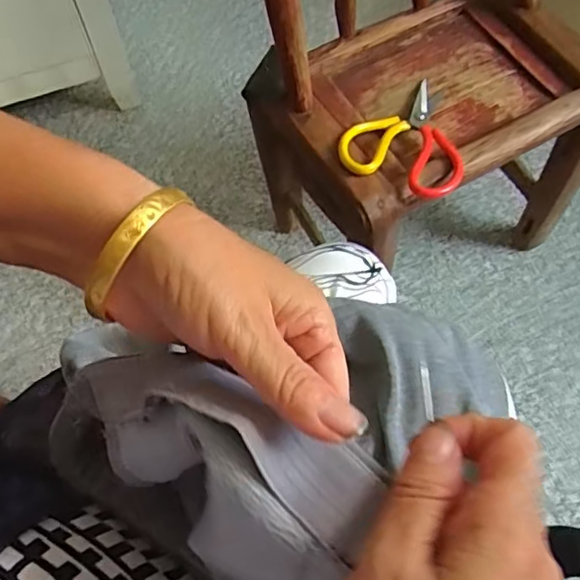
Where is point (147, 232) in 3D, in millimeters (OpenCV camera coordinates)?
(-49, -20, 203)

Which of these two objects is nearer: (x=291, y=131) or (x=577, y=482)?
(x=291, y=131)

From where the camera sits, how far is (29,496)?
0.33m

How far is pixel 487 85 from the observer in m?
0.71

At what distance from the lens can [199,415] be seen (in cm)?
21.3

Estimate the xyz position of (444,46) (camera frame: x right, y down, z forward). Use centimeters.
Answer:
(19.5, -30.7, 73.6)

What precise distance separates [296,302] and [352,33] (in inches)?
23.17

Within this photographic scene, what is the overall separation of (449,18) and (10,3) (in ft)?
2.02

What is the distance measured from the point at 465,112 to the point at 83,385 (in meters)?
0.56

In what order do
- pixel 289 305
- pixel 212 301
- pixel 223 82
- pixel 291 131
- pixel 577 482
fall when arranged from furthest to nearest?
pixel 223 82 → pixel 577 482 → pixel 291 131 → pixel 289 305 → pixel 212 301

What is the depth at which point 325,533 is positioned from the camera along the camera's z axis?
199mm

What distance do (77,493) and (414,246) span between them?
0.71 metres

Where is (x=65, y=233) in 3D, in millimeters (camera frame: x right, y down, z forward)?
(-81, -20, 211)

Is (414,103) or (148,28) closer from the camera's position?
(414,103)

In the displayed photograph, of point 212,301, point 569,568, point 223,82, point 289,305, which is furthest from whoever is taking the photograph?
point 223,82

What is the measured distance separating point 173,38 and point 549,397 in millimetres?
963

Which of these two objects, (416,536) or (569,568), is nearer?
(416,536)

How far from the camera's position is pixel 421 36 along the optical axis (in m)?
0.74

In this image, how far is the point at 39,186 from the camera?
0.687 feet

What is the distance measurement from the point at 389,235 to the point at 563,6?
70.6cm

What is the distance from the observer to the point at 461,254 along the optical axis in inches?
36.99

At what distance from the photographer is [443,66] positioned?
71.9 cm

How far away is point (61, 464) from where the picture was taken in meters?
0.34
